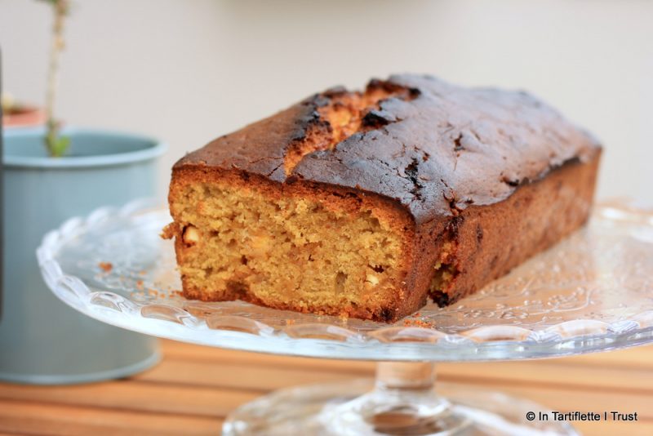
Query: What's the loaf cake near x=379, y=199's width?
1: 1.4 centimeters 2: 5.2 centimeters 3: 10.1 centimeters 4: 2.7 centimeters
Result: 3
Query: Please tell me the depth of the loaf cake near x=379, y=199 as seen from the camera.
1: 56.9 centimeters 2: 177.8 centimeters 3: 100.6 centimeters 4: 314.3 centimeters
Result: 1
